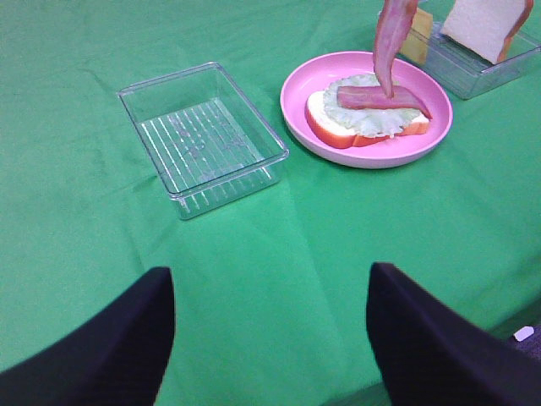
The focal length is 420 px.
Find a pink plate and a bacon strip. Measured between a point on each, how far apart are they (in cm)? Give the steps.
Pink plate: pixel (313, 76), depth ≈ 57.9 cm
Bacon strip: pixel (356, 97), depth ≈ 52.6 cm
Offset in the image plane ≈ 6.3 cm
Depth offset = 57.9 − 52.6 = 5.3 cm
Total distance = √(offset in the image plane² + depth offset²) = √(6.3² + 5.3²) = 8.2 cm
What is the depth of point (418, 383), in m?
0.088
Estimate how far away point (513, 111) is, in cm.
55.9
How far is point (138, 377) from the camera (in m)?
0.091
